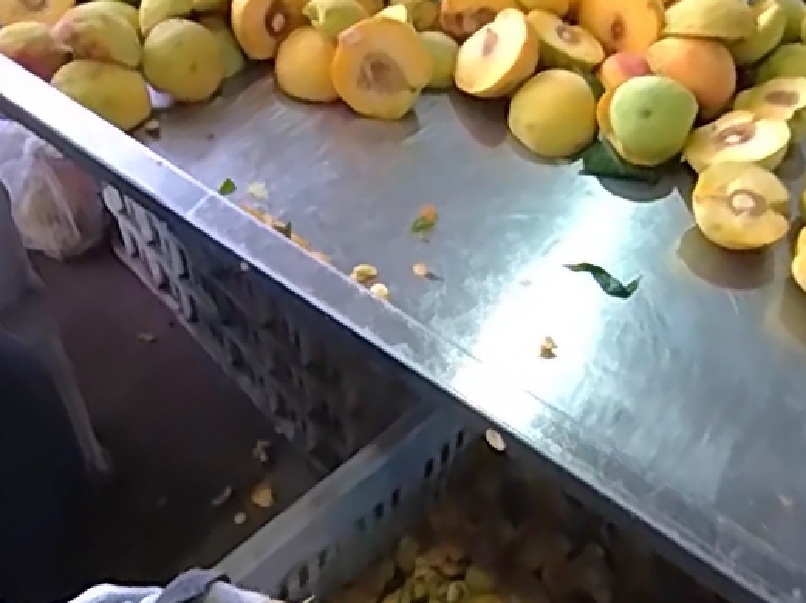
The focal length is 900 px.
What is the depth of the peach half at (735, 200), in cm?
58.8
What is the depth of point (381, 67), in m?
0.638
